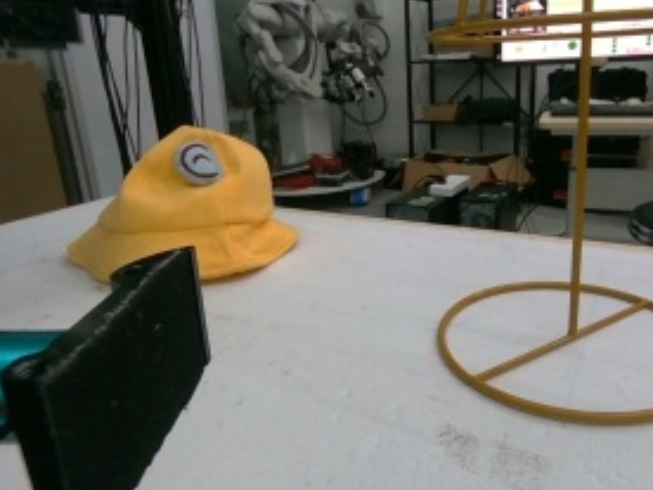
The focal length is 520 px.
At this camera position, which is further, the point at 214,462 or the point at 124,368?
the point at 214,462

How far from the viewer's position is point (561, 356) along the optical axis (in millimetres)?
284

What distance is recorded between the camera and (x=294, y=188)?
9.910 feet

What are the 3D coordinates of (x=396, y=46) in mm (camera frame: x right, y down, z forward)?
(470, -1328, 3382)

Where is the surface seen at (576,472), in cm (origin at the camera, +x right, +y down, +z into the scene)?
(10.4, 9.5, 20.4)

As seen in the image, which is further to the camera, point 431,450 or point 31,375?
point 431,450

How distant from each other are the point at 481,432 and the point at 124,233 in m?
0.35

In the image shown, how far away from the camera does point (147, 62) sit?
152.5cm

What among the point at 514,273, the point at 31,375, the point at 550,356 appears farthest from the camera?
the point at 514,273

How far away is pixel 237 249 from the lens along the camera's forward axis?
44.8cm

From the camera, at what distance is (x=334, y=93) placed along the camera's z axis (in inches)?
119.75

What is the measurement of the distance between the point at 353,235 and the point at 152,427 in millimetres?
453

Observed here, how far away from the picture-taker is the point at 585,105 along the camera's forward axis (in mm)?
254

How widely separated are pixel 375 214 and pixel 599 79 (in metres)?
1.35

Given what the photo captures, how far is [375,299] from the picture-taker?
0.38 metres

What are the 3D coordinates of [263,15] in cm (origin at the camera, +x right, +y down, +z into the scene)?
(-33.4, -125.2, 283.8)

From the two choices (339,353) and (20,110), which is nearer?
(339,353)

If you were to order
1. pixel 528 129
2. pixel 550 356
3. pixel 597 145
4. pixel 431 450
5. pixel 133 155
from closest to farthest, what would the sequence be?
pixel 431 450, pixel 550 356, pixel 133 155, pixel 597 145, pixel 528 129

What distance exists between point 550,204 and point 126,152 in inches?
86.30

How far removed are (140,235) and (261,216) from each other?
10.2cm

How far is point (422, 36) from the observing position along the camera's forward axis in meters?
3.25

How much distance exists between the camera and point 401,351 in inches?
12.19

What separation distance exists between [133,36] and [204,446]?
157.4 centimetres
